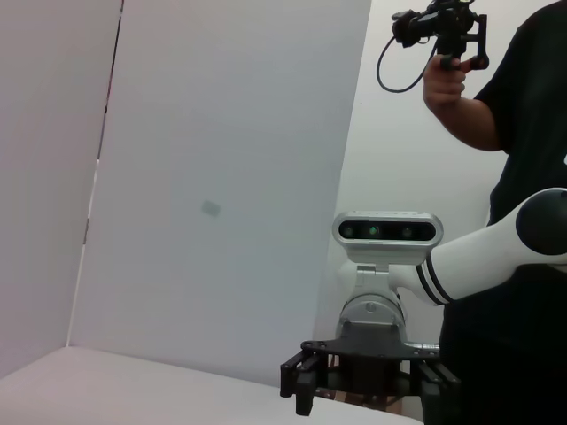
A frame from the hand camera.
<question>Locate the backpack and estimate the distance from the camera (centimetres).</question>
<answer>This photo doesn't show any backpack.</answer>
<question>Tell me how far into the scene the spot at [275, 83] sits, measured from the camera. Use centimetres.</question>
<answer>Maybe 90.1 cm.</answer>
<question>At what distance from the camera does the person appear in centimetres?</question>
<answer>Depth: 91.1 cm.</answer>
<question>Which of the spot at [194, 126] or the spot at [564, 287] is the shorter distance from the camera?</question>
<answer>I'd say the spot at [564, 287].</answer>
